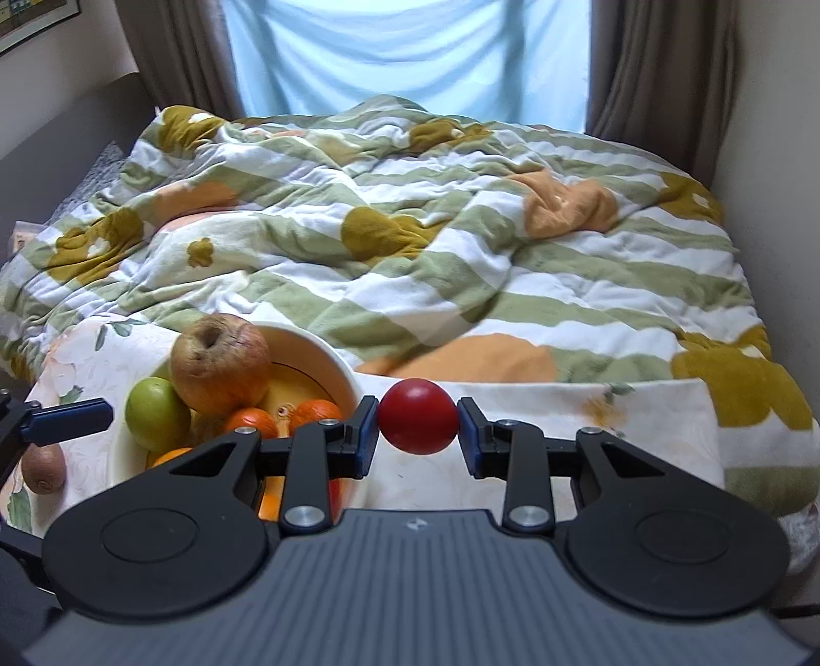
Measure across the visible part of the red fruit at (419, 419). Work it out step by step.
Real span ~ 2.9 cm
Opposite edges: (389, 389), (446, 446)
Span in the image = sqrt((446 - 389)**2 + (446 - 389)**2) = 81 px
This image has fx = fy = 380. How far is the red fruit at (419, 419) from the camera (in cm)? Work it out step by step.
Depth = focal length * real span / span in the image = 380 * 2.9 / 81 = 13.6 cm
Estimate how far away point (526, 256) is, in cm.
62.3
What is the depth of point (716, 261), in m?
0.531
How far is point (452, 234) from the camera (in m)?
0.571
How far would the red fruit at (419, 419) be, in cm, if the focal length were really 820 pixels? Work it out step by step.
Depth = focal length * real span / span in the image = 820 * 2.9 / 81 = 29.4 cm
